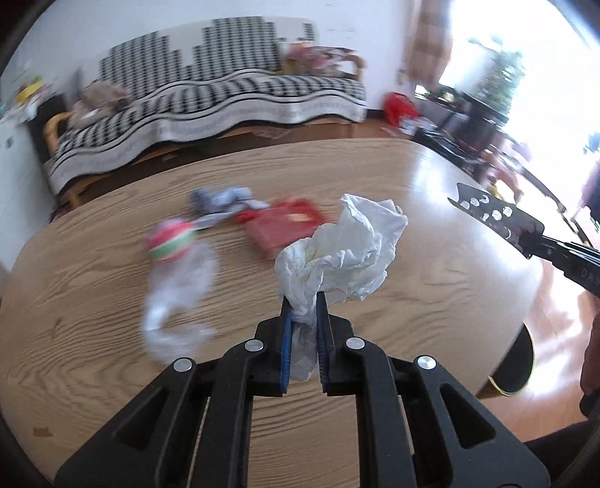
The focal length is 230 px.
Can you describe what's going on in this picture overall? A black two-jawed gripper is in the foreground of a bright living room, holding something white and crumpled above a wooden surface with a few small items on it. Behind it is a long seat draped in a black and white patterned cover, and sunlight comes in on the right. Another black tool reaches in from the right edge.
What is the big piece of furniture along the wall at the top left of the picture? It is a sofa with wooden arms.
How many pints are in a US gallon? There are eight pints in a US gallon.
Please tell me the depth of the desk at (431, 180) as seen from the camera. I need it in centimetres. about 41.5 centimeters
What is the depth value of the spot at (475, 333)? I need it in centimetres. about 20.1 centimeters
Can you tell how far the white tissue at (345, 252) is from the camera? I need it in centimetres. about 11.3 centimeters
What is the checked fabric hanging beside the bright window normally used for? Blocking light and giving privacy
